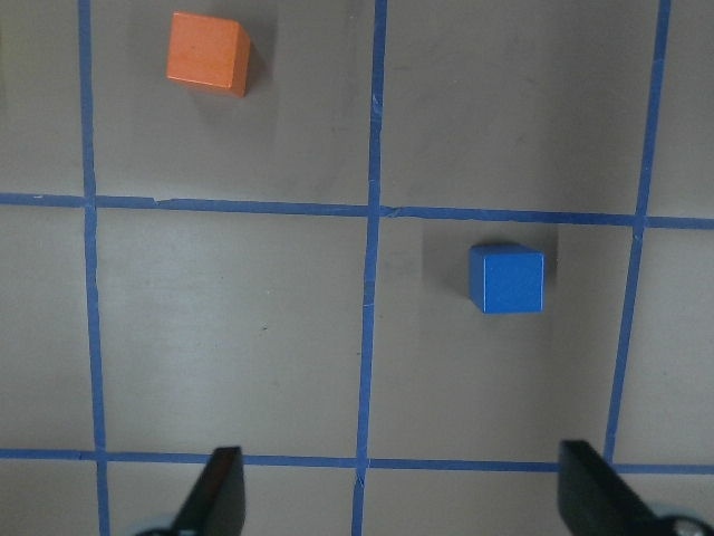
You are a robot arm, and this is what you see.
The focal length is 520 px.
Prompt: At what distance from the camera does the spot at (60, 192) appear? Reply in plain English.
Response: The estimated depth of the spot at (60, 192) from the camera is 44.2 cm.

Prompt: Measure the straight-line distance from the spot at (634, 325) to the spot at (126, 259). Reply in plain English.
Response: The distance of the spot at (634, 325) from the spot at (126, 259) is about 45.8 cm.

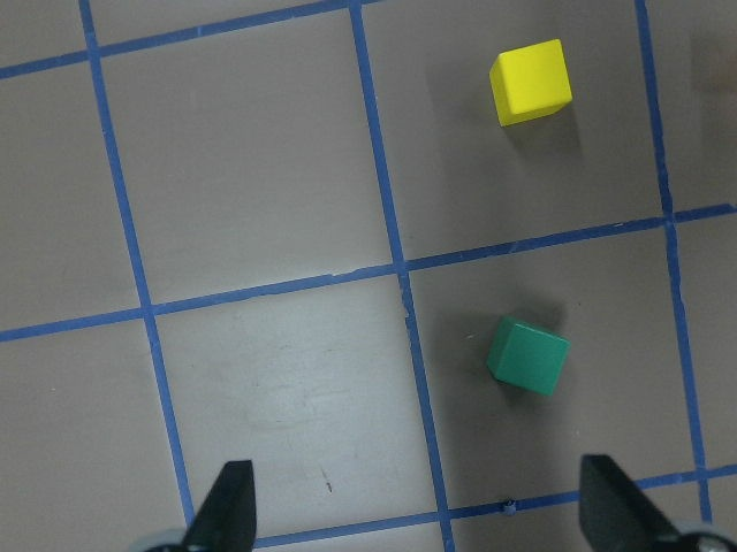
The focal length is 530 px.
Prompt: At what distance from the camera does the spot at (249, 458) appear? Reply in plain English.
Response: The estimated depth of the spot at (249, 458) from the camera is 50.0 cm.

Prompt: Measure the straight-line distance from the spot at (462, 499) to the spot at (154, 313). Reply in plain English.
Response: The distance of the spot at (462, 499) from the spot at (154, 313) is about 33.2 cm.

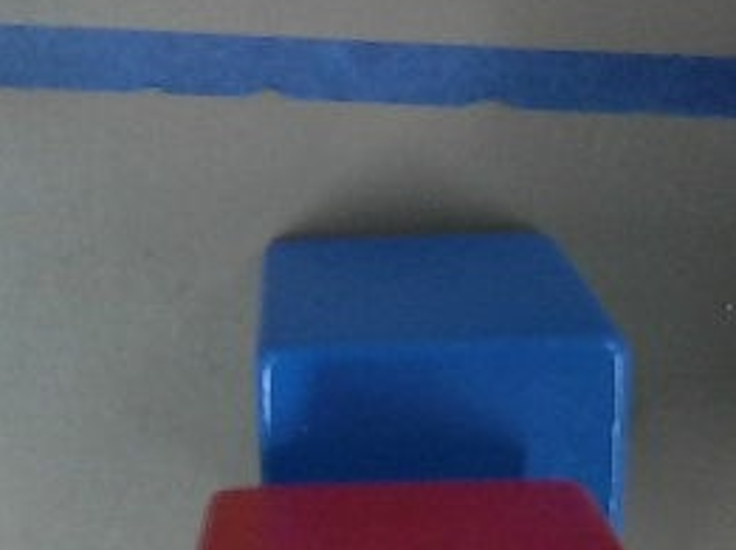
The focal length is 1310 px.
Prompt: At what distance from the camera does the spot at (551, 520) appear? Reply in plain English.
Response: The estimated depth of the spot at (551, 520) from the camera is 16.0 cm.

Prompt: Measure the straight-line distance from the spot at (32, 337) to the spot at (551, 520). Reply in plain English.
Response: The distance of the spot at (32, 337) from the spot at (551, 520) is about 9.8 cm.

